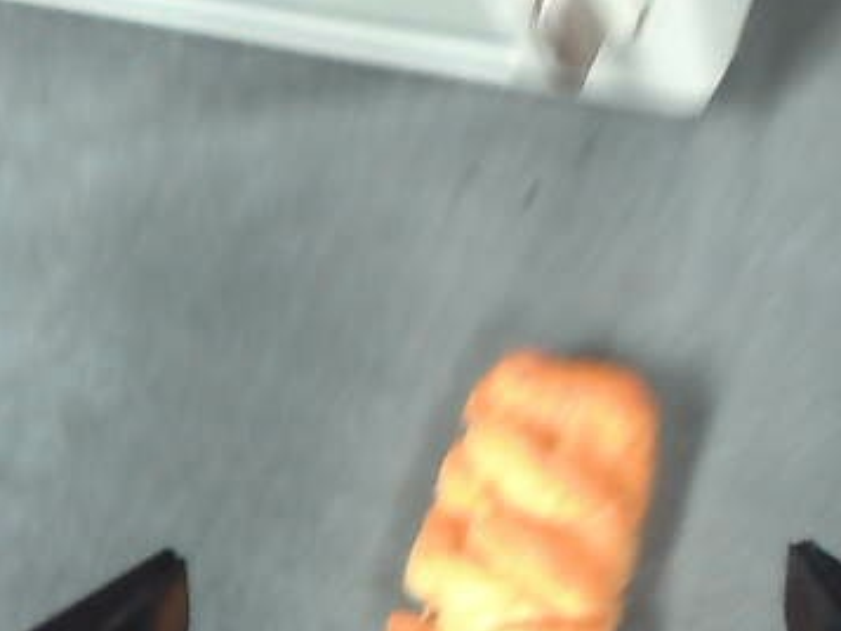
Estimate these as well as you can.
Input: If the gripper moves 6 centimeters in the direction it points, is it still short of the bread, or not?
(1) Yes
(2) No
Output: 1
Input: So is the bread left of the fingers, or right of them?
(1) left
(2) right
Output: 2
